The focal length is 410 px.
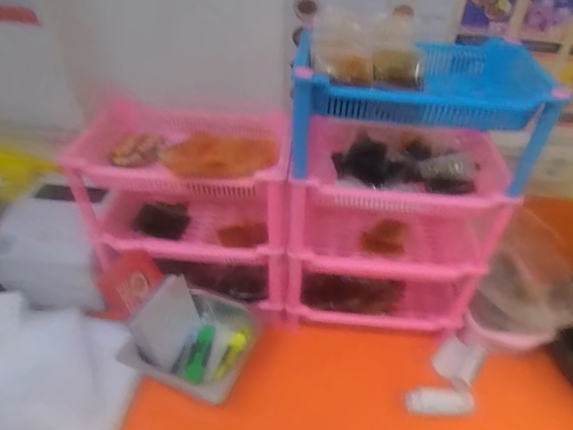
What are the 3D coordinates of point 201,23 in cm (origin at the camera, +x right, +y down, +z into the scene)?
(-15.4, -35.2, 76.2)

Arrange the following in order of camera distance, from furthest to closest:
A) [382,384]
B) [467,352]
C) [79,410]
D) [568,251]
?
1. [568,251]
2. [382,384]
3. [467,352]
4. [79,410]

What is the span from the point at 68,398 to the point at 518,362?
2.486 feet

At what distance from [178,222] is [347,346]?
0.375 metres

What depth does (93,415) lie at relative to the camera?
59.6 centimetres

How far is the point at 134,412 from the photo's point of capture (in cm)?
58.9

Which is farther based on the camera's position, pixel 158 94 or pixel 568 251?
pixel 568 251

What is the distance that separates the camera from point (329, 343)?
710mm

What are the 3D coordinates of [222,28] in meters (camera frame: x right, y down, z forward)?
(-0.123, -0.360, 0.800)

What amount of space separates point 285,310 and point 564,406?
1.699 feet

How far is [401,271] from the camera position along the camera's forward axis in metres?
0.620

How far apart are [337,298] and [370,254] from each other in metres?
0.106

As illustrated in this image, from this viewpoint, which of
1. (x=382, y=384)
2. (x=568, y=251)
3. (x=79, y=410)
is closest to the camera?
(x=79, y=410)

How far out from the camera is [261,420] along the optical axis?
25.54 inches

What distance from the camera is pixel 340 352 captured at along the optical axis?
71.6cm

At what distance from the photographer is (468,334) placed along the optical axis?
0.672 meters

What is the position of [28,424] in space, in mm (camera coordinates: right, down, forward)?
(-347, 282, 571)

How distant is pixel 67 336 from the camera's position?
0.668 meters

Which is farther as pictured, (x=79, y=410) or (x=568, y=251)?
(x=568, y=251)

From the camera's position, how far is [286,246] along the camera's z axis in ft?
2.007

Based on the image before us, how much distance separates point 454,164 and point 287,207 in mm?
251

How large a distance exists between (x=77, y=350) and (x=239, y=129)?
432mm

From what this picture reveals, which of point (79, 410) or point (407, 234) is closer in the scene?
point (79, 410)
